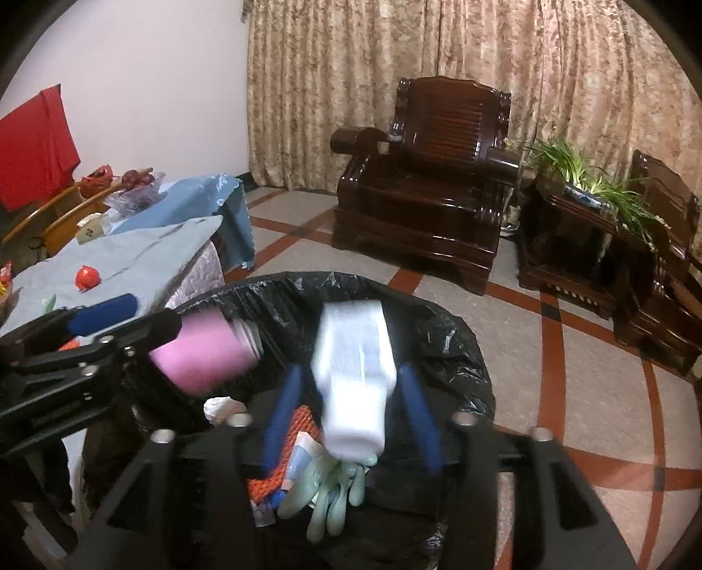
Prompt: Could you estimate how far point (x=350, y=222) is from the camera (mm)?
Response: It's 1282mm away.

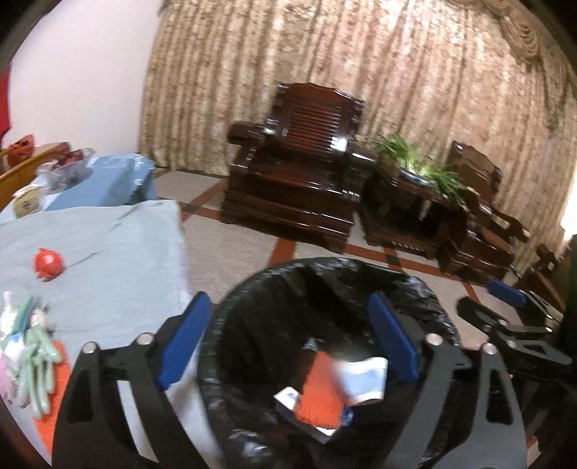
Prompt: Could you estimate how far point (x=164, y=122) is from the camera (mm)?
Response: It's 1836mm away.

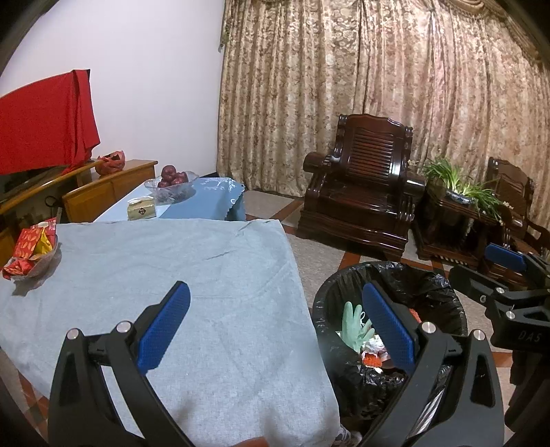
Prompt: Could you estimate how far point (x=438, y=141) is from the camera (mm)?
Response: It's 1406mm away.

